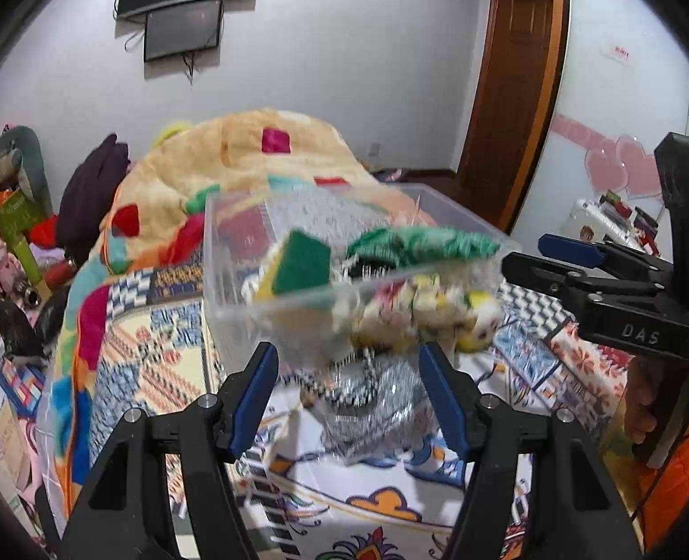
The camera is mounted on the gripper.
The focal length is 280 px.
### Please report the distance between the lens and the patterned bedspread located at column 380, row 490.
Around 12 centimetres

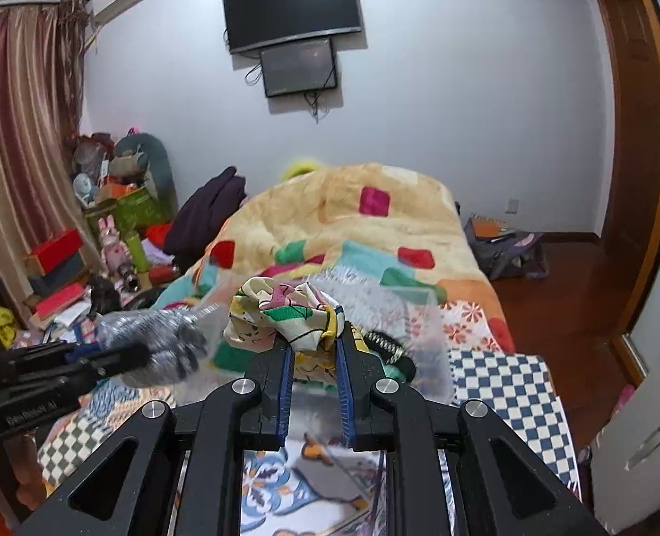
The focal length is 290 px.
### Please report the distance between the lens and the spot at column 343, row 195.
Around 81 centimetres

